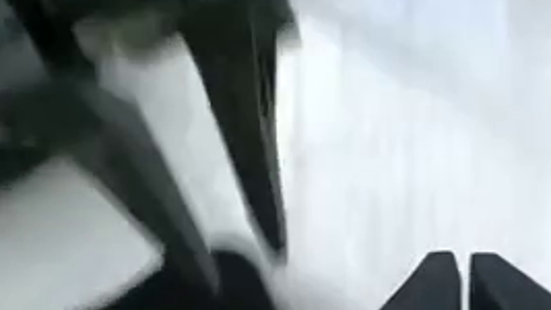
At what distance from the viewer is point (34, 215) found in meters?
0.305

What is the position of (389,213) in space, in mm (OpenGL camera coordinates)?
(40, -20, -229)

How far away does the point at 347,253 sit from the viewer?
8.92 inches

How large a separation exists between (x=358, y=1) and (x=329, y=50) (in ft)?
0.112

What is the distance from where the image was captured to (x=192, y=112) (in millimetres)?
306

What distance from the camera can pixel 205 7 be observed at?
0.173 metres

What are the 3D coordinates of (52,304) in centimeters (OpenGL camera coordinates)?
(-8.2, -5.6, -26.9)

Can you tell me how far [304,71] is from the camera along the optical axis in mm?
297

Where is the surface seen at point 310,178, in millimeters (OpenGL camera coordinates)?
(14, -9, -255)

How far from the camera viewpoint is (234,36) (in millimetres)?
173

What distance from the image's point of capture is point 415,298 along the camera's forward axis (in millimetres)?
83

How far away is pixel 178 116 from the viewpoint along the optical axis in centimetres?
30.9

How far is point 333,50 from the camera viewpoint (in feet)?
0.979
